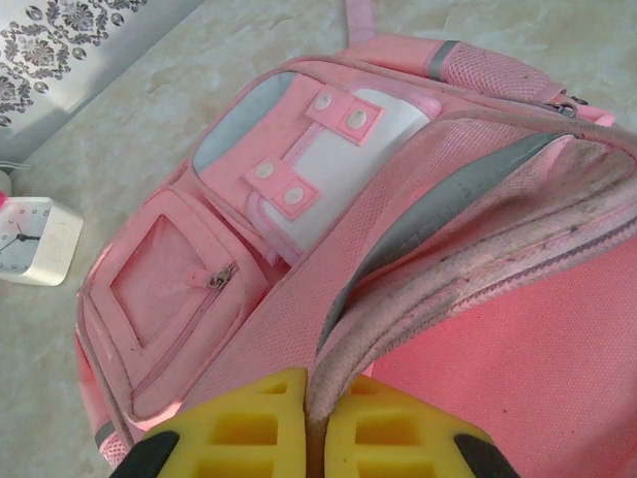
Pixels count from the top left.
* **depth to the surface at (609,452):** 169 millimetres
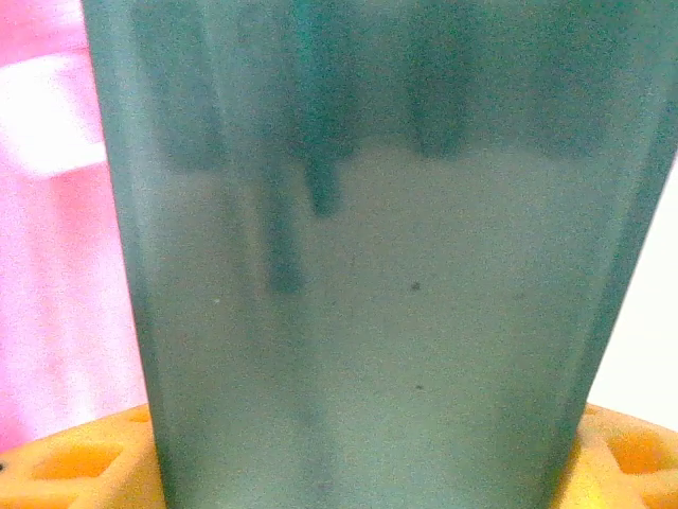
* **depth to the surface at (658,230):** 170 millimetres
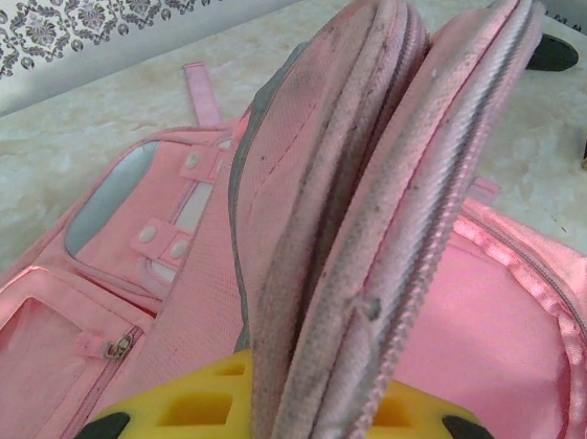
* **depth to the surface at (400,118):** 65 millimetres
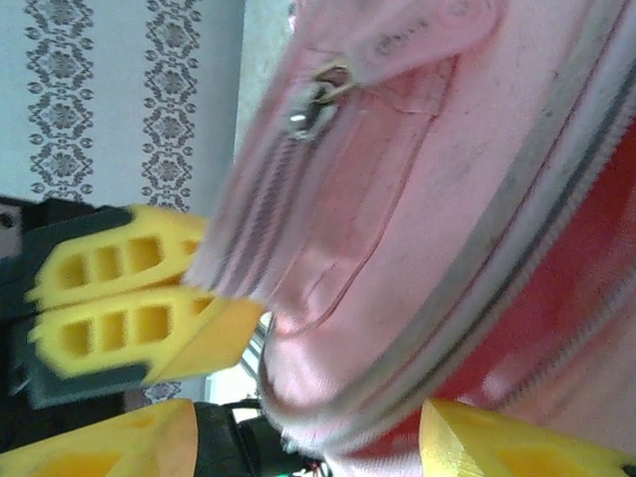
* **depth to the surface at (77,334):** 126 millimetres
